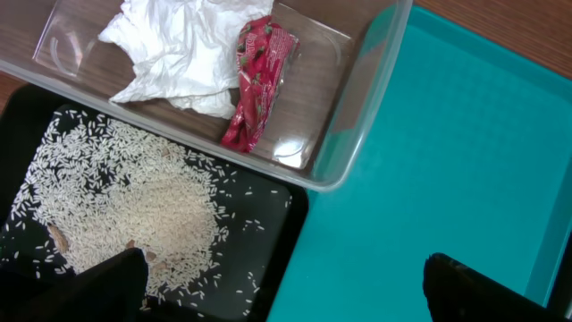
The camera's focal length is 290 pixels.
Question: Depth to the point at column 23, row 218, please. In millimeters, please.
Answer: 274 millimeters.

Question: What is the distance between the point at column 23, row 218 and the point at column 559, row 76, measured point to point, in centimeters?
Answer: 58.6 centimeters.

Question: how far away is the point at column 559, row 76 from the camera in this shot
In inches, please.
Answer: 13.0 inches.

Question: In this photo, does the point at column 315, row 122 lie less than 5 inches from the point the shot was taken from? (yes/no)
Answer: No.

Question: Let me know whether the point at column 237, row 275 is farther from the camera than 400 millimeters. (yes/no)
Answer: No.

